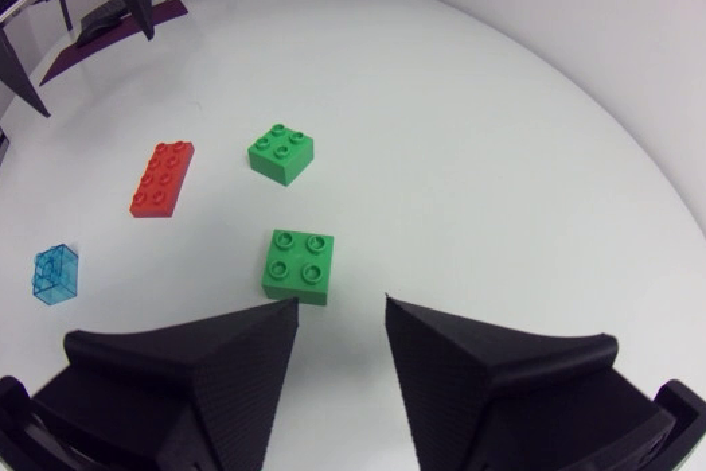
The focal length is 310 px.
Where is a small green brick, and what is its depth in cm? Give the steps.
Pixel: (296, 273)
Endpoints: (265, 263), (329, 271)
Size in the image = sqrt((329 - 265)**2 + (271 - 263)**2) = 64 px
Actual size ~ 3.1 cm
Distance = focal length * actual size / size in the image = 310 * 3.1 / 64 = 15.0 cm
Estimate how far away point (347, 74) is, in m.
0.282
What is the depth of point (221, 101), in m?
0.248
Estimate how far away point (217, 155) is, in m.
0.208
